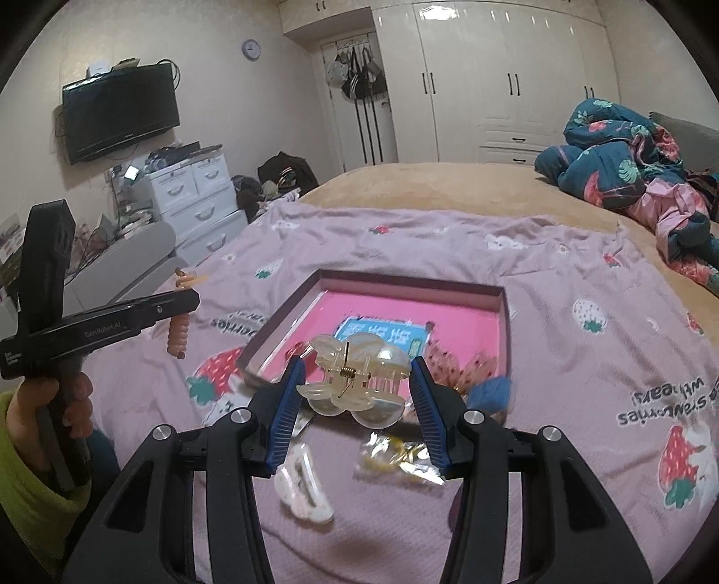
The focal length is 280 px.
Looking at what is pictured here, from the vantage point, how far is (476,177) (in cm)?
111.2

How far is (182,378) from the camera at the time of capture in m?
0.328

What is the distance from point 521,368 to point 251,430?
12.07 inches

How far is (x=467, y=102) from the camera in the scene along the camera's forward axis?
1897 millimetres

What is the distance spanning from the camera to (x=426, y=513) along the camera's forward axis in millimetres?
172

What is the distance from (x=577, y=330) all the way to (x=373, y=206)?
71.8 cm

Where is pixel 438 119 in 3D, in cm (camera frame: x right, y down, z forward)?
(75.3, -163.0, 210.0)

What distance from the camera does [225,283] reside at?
1.758ft

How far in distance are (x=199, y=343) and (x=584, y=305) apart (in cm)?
61.8

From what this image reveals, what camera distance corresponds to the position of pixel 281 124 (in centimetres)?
227.6

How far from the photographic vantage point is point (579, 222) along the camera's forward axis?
61.1 cm

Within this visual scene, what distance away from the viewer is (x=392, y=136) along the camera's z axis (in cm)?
284.6

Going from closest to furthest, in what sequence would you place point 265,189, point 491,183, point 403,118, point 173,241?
point 491,183 < point 173,241 < point 265,189 < point 403,118

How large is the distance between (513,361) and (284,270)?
1.396 ft

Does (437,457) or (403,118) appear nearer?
(437,457)

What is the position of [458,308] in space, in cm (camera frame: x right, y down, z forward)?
(14.8, 2.0, 38.5)

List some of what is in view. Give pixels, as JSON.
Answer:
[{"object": "hair tie", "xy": [178, 330]}, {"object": "pink glittery bow", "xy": [463, 365]}, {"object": "blue card", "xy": [382, 335]}]

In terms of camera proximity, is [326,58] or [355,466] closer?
[355,466]
